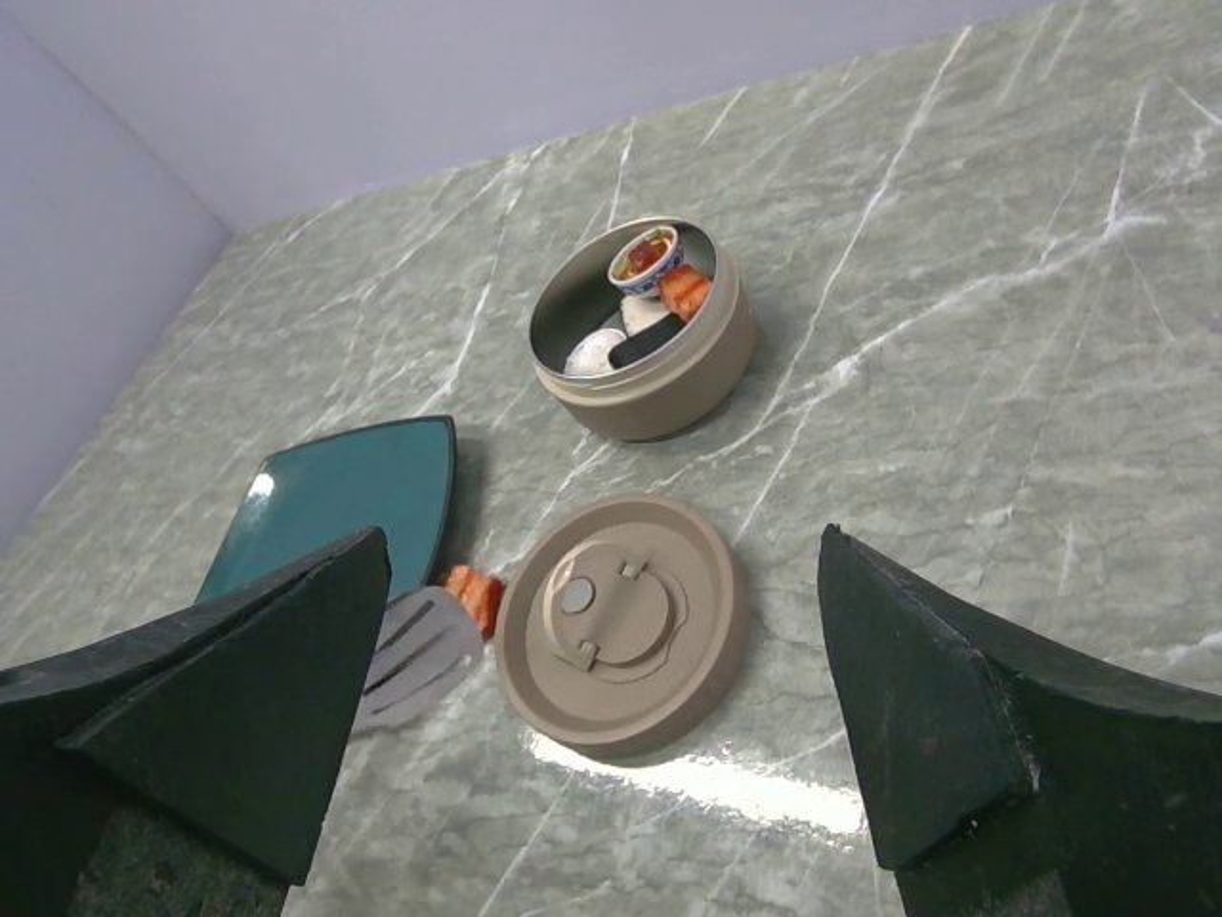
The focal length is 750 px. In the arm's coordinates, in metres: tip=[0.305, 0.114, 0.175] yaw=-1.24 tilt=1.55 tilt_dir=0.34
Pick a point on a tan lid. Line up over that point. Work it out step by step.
Tan lid: at (625, 616)
Going straight down, the gripper lands at: (829, 767)
Error right in the image ~ -0.072 m
Error up in the image ~ 0.067 m
Image right, in the arm's axes = (cos(yaw), sin(yaw)) = (cos(-1.24), sin(-1.24)) = (0.325, -0.946)
Image up, in the arm's axes = (-sin(yaw), cos(yaw)) = (0.946, 0.325)
Move = error right * image right + error up * image up = -0.072 * (0.325, -0.946) + 0.067 * (0.946, 0.325) = (0.040, 0.090) m
Goal = tip + move = (0.305, 0.114) + (0.040, 0.090) = (0.345, 0.204) m
Distance to move = sqrt(0.040**2 + 0.090**2) = 0.098 m
Lined up already (within 0.02 m)? 0.098 >= 0.02, so no
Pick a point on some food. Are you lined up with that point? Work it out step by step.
Food: at (684, 287)
Going straight down, the gripper lands at: (829, 767)
Error right in the image ~ -0.022 m
Error up in the image ~ 0.215 m
Image right, in the arm's axes = (cos(yaw), sin(yaw)) = (cos(-1.24), sin(-1.24)) = (0.325, -0.946)
Image up, in the arm's axes = (-sin(yaw), cos(yaw)) = (0.946, 0.325)
Move = error right * image right + error up * image up = -0.022 * (0.325, -0.946) + 0.215 * (0.946, 0.325) = (0.196, 0.091) m
Goal = tip + move = (0.305, 0.114) + (0.196, 0.091) = (0.501, 0.205) m
Distance to move = sqrt(0.196**2 + 0.091**2) = 0.216 m
Lined up (within 0.02 m)? 0.216 >= 0.02, so no
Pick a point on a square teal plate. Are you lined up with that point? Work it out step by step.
Square teal plate: at (384, 476)
Going straight down, the gripper lands at: (829, 767)
Error right in the image ~ -0.232 m
Error up in the image ~ 0.190 m
Image right, in the arm's axes = (cos(yaw), sin(yaw)) = (cos(-1.24), sin(-1.24)) = (0.325, -0.946)
Image up, in the arm's axes = (-sin(yaw), cos(yaw)) = (0.946, 0.325)
Move = error right * image right + error up * image up = -0.232 * (0.325, -0.946) + 0.190 * (0.946, 0.325) = (0.104, 0.281) m
Goal = tip + move = (0.305, 0.114) + (0.104, 0.281) = (0.409, 0.395) m
Distance to move = sqrt(0.104**2 + 0.281**2) = 0.300 m
Lined up (within 0.02 m)? 0.300 >= 0.02, so no
